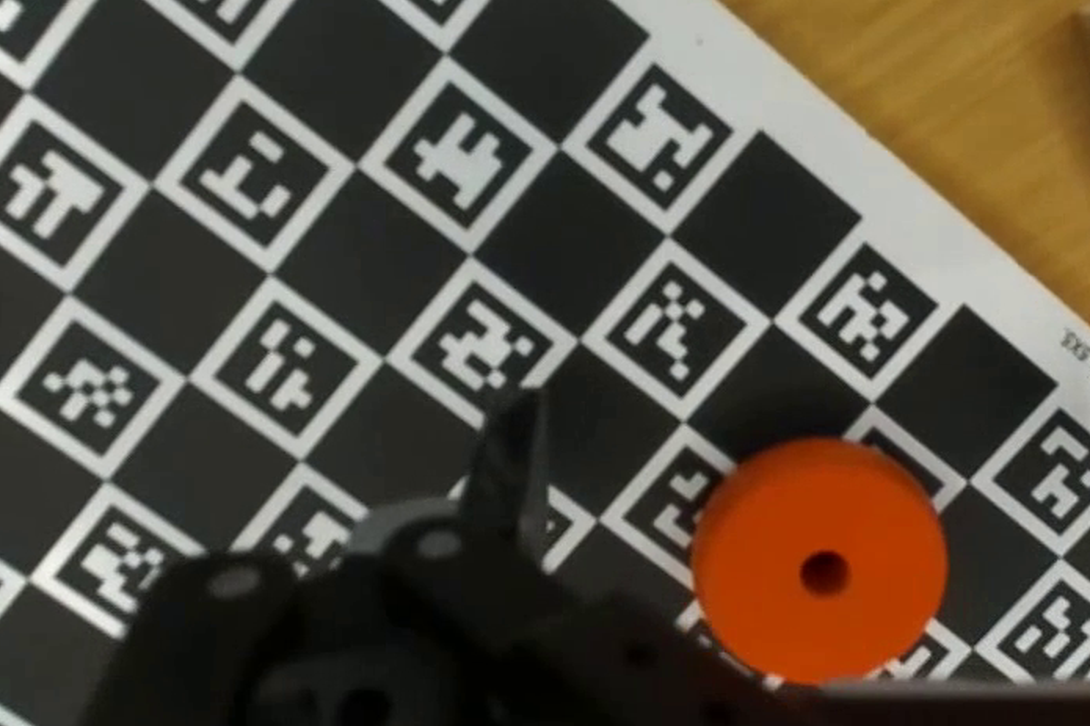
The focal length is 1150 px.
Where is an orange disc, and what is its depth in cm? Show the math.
Pixel: (821, 563)
Edge pixels: (695, 584), (941, 535)
Span in the image = sqrt((941 - 695)^2 + (584 - 535)^2) = 251 px
Physical span: about 3.6 cm
Distance = focal length * physical span / span in the image = 1150 * 3.6 / 251 = 16.5 cm
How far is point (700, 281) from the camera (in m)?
0.166
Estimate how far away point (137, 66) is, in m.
0.156
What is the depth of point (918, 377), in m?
0.171
